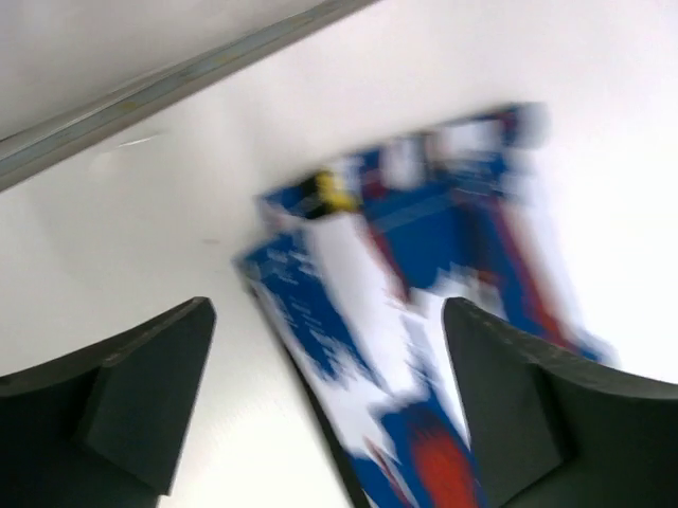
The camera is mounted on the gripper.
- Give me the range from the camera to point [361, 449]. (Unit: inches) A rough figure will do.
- Around 10 inches
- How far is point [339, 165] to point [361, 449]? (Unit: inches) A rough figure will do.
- Around 7 inches
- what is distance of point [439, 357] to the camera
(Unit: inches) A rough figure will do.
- Around 10 inches
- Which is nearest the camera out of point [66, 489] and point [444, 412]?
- Point [66, 489]
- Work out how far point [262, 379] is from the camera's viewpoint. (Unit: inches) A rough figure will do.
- Around 9 inches
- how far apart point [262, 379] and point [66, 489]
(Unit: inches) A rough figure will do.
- Around 7 inches
